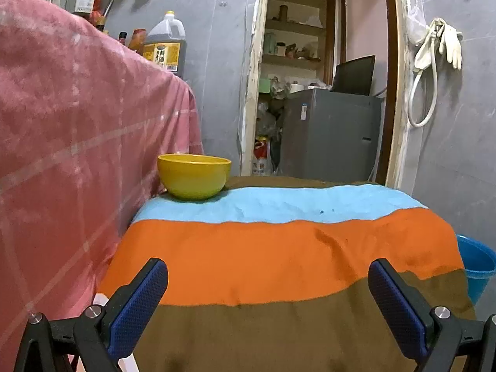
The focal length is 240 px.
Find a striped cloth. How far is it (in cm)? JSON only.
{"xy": [284, 252], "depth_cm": 25.7}
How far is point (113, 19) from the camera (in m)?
0.637
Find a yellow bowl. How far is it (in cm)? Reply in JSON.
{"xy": [194, 177], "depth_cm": 36.8}
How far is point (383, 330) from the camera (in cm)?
15.5
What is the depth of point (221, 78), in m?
0.799
